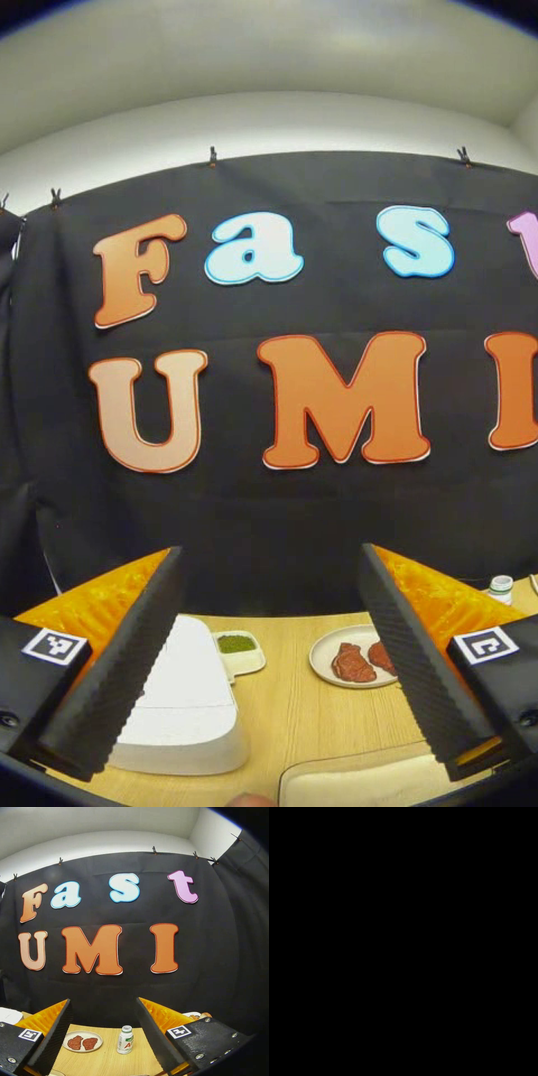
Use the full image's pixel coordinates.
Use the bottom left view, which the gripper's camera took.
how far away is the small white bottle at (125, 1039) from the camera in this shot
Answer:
0.362 metres, roughly.
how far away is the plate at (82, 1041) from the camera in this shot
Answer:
0.429 metres, roughly.
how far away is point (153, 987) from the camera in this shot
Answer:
0.711 metres, roughly.
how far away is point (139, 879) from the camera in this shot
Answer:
0.770 metres, roughly.
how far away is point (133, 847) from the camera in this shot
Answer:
0.854 metres, roughly.
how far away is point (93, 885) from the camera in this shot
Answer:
0.749 metres, roughly.
